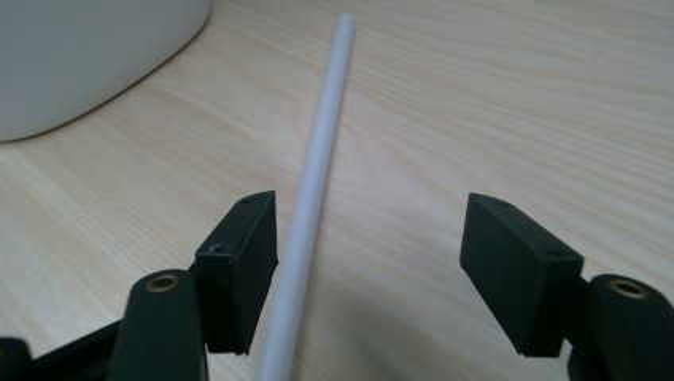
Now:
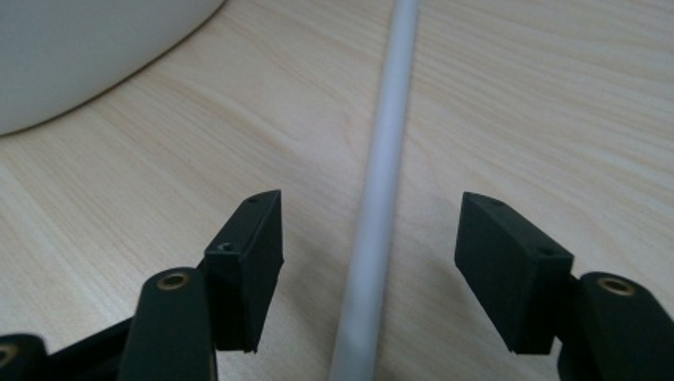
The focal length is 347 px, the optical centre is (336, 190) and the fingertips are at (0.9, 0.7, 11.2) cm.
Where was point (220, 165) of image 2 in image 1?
[200, 152]
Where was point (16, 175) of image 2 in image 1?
[39, 166]
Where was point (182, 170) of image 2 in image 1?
[170, 156]
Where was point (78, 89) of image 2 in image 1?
[86, 99]
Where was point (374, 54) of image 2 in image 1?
[319, 64]
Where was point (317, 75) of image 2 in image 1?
[274, 81]
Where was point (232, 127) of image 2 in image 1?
[208, 124]
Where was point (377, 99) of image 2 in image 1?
[318, 97]
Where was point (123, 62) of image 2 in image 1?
[120, 78]
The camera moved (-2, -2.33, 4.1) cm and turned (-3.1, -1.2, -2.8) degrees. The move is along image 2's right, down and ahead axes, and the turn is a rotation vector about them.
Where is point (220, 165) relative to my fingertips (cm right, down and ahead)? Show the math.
Same point in image 1: (200, 152)
Lens distortion: small
With the camera's turn undone = (200, 152) rotated by (3.1, 1.2, 2.8) degrees = (210, 127)
Shift in y = 127 − 165 = -38 px
Pixels from centre = 127 − 190 = -63 px
Depth = (focal length × move down − pixels from centre × move ahead) ÷ shift = (347 × (-2.33) − (-63) × 4.1) ÷ (-38) = (-808.51 − (-258.3)) ÷ (-38) = -550.21 ÷ (-38) = 14.5 cm
Right of the camera = (x − centre x) × depth ÷ focal length = (220 − 336) × 14.5 ÷ 347 = -4.8 cm
Down from the camera = (y − centre y) × depth ÷ focal length = (165 − 190) × 14.5 ÷ 347 = -1.0 cm
Offset = (right, down, depth) − fingertips = (-4.8, -1.0, 14.5) − (0.9, 0.7, 11.2) = (-5.7, -1.7, 3.3) cm
If I closed now, would that point be between the fingertips? no
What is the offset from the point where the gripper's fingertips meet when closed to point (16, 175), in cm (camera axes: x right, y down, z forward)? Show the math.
Same point in image 1: (39, 166)
Lens distortion: small
With the camera's turn undone = (39, 166) rotated by (3.1, 1.2, 2.8) degrees = (52, 133)
Shift in y = 133 − 175 = -42 px
Pixels from centre = 133 − 190 = -57 px
Depth = (focal length × move down − pixels from centre × move ahead) ÷ shift = (347 × (-2.33) − (-57) × 4.1) ÷ (-42) = (-808.51 − (-233.7)) ÷ (-42) = -574.81 ÷ (-42) = 13.7 cm
Right of the camera ≈ -12.8 cm
Down from the camera ≈ -0.6 cm
Offset = (right, down, depth) − fingertips = (-12.8, -0.6, 13.7) − (0.9, 0.7, 11.2) = (-13.7, -1.3, 2.5) cm
If I closed now, would that point be between the fingertips? no
